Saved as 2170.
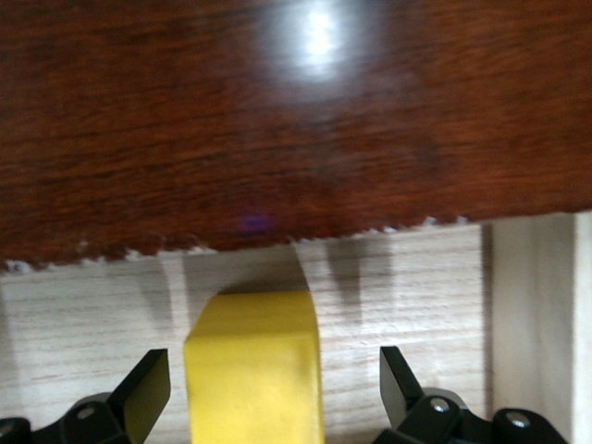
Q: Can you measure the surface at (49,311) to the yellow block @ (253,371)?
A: 4.5 inches.
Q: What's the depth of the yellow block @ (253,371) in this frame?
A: 5.0 inches.
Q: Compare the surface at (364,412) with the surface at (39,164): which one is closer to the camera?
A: The surface at (39,164).
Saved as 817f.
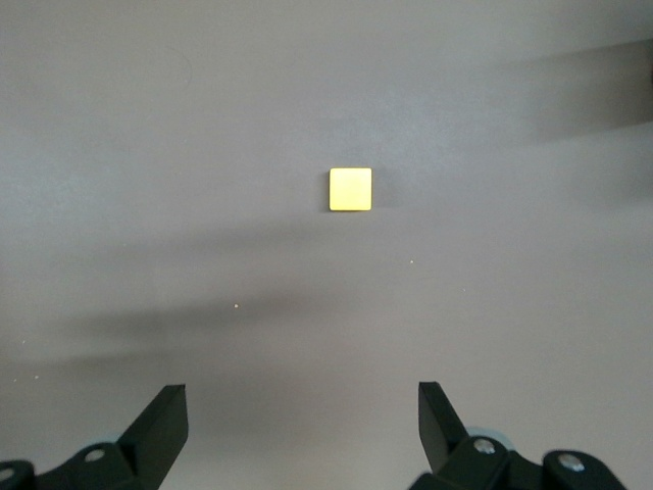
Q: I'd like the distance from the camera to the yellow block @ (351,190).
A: 18.6 inches.
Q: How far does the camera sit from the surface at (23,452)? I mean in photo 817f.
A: 23.3 inches.
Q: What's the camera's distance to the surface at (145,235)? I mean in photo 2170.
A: 3.2 inches.
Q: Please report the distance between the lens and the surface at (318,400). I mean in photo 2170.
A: 5.1 inches.
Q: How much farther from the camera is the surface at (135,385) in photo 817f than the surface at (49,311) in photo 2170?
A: 15.6 inches.
